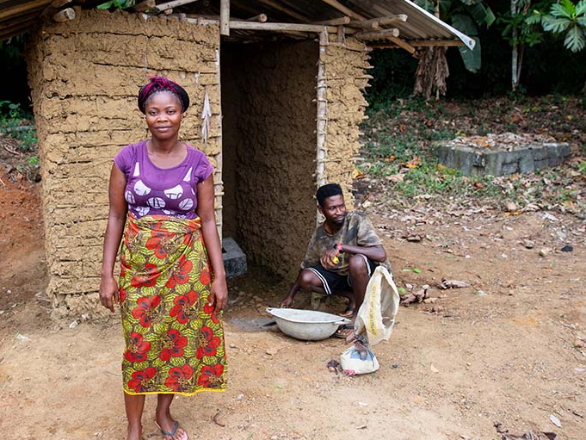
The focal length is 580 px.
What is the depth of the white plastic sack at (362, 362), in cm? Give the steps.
Edges: (339, 362), (378, 362)
Actual size ~ 23.5 cm
Size in the image = 378 - 339 = 39 px
Distance = focal length * actual size / size in the image = 580 * 23.5 / 39 = 349.5 cm
